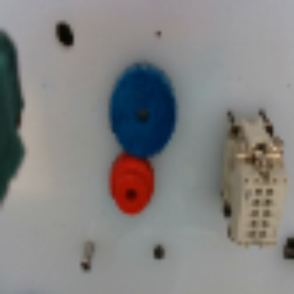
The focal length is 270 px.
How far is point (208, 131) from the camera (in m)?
0.293
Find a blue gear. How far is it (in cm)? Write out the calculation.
Location: (141, 106)
Opposite edges: (141, 64), (141, 155)
Size in the image = 155 - 64 = 91 px
Actual size ≈ 9.5 cm
Distance from the camera = focal length × actual size / size in the image = 270 × 9.5 / 91 = 28.2 cm
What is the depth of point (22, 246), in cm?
36.8
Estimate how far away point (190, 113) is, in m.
0.286
